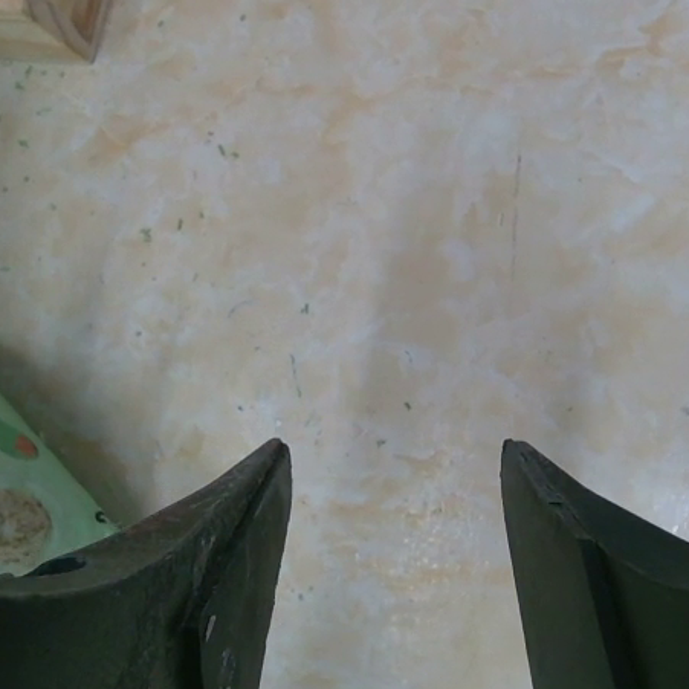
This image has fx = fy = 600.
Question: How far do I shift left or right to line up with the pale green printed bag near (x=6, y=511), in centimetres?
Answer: left 19.0cm

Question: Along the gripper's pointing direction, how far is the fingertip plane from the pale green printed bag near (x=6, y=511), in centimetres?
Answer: 5.0cm

